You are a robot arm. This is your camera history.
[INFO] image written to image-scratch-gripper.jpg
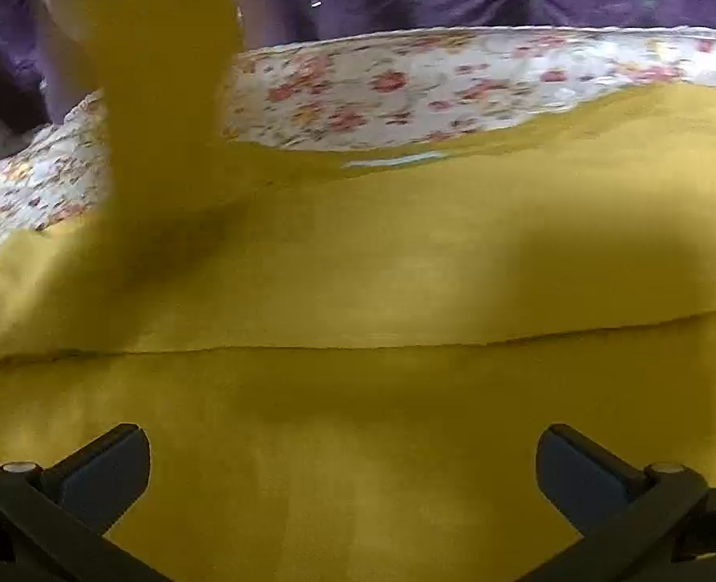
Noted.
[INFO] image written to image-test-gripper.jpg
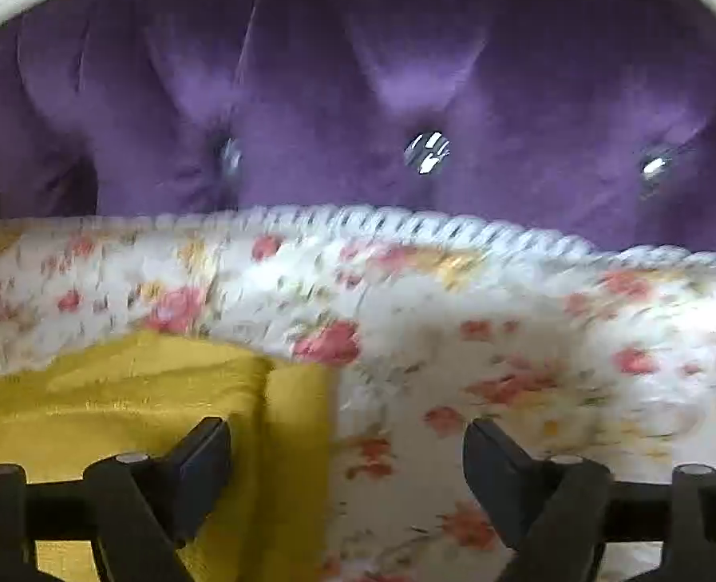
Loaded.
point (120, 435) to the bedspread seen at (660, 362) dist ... 18.2 centimeters
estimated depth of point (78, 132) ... 29.7 centimeters
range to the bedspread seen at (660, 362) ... 19.3 centimeters
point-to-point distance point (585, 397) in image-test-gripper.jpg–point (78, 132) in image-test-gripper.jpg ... 28.5 centimeters
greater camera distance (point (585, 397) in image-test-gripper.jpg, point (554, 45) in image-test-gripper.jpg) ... point (554, 45) in image-test-gripper.jpg
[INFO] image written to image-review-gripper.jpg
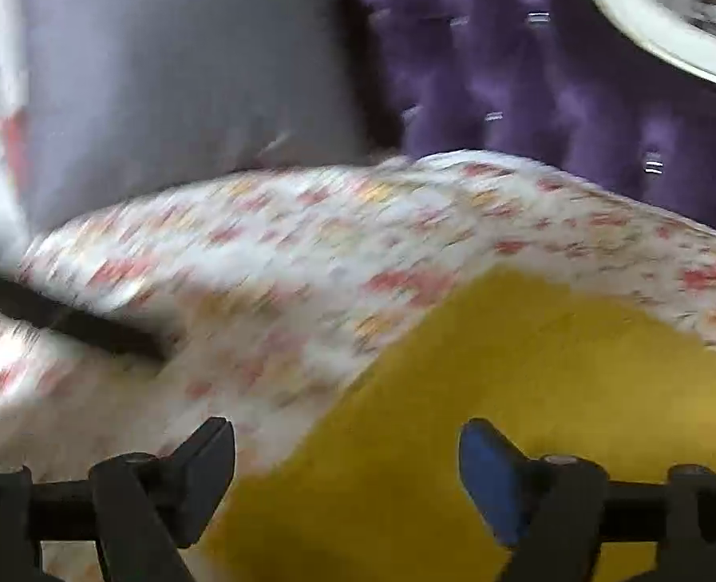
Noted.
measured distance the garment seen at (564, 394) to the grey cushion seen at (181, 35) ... 48.3 centimeters
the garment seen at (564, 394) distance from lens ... 28.6 centimeters
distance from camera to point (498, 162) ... 59.4 centimeters
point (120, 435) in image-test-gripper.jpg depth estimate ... 15.8 centimeters
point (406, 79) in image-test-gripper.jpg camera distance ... 23.7 centimeters
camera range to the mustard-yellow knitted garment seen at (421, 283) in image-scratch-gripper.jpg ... 25.2 centimeters
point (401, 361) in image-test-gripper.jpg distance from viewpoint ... 20.3 centimeters
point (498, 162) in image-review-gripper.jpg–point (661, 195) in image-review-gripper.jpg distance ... 17.4 centimeters
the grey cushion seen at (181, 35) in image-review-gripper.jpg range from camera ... 53.3 centimeters
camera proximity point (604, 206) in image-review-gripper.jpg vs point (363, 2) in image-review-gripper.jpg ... point (604, 206) in image-review-gripper.jpg
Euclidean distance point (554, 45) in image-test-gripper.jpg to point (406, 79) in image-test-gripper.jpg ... 6.4 centimeters
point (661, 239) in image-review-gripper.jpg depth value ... 43.2 centimeters
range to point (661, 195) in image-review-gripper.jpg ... 49.8 centimeters
